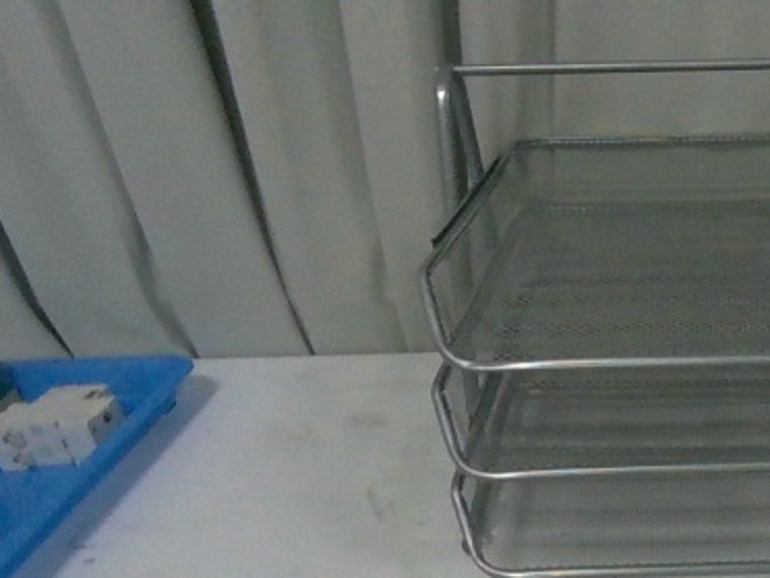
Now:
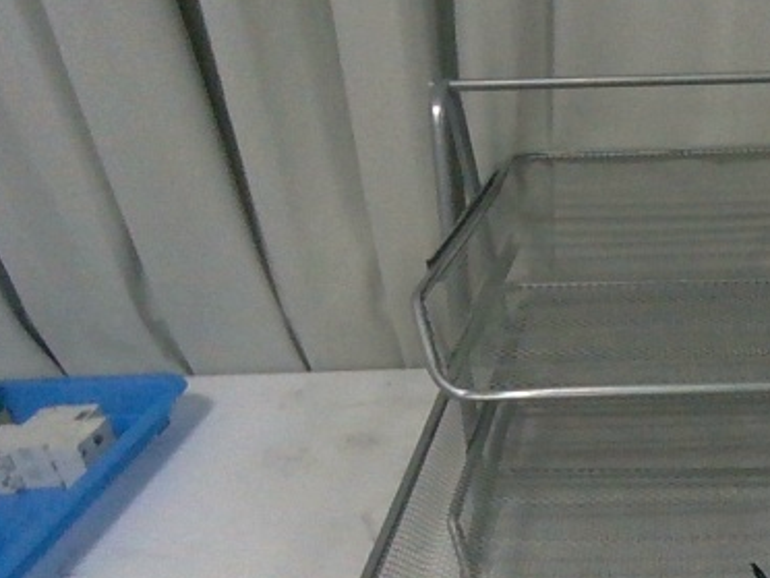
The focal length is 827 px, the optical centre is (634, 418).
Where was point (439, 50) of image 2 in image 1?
[444, 38]
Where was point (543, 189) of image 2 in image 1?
[544, 175]
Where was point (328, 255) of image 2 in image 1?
[332, 239]
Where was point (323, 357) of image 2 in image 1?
[327, 340]
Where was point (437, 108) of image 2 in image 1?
[442, 93]
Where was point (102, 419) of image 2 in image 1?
[111, 398]
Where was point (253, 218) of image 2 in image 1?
[259, 202]
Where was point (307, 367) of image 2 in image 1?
[311, 351]
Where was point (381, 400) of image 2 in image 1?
[384, 382]
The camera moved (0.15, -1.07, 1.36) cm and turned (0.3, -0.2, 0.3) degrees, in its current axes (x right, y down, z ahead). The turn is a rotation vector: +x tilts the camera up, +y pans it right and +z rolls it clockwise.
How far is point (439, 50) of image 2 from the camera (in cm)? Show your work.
In image 1: (444, 38)
Lens distortion: small
With the camera's turn undone = (444, 38) rotated by (-0.3, 0.2, -0.3) degrees = (446, 45)
Disparity in x = 446 - 439 = 7 px, too small to triangulate
Estimated depth ~ 57.7 cm
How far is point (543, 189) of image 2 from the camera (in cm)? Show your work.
In image 1: (544, 175)
Lens distortion: small
With the camera's turn undone = (544, 175) rotated by (-0.3, 0.2, -0.3) degrees = (546, 180)
Disparity in y = 180 - 189 = -9 px, too small to triangulate
Estimated depth ~ 63.8 cm
